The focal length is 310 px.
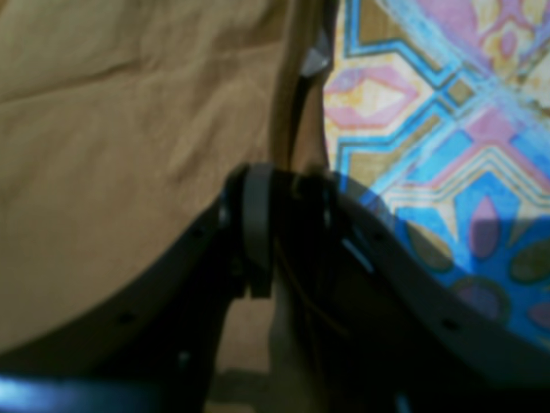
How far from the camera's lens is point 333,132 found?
112 millimetres

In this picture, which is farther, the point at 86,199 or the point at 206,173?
the point at 86,199

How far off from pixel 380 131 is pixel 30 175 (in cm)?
18.8

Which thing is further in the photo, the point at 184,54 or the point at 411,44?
the point at 184,54

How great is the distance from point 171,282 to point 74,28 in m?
0.16

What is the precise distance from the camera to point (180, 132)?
13.3 cm

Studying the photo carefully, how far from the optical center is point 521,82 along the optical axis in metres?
0.09

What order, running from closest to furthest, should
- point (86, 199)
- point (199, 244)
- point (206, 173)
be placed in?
point (199, 244) < point (206, 173) < point (86, 199)

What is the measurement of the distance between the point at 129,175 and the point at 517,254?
15.3 cm

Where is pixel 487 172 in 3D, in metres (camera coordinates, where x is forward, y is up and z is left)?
(0.092, 0.010, -0.064)

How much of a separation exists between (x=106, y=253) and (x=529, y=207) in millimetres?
173

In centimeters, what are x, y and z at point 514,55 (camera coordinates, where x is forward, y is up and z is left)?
(8.8, 4.4, -7.0)

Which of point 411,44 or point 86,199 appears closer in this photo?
point 411,44

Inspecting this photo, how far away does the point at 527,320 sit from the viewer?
88mm

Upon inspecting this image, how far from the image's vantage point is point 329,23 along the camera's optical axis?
0.11 metres

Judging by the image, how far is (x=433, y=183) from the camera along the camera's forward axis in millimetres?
99

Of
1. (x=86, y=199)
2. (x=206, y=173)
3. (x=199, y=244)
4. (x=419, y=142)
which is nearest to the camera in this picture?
(x=199, y=244)

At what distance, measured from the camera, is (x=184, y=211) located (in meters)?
0.13

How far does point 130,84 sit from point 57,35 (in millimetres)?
57

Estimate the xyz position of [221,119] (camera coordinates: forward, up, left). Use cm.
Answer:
(12.3, 3.4, 2.1)

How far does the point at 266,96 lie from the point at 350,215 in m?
0.06

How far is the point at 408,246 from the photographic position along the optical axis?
4.04 inches

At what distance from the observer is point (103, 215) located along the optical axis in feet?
0.52
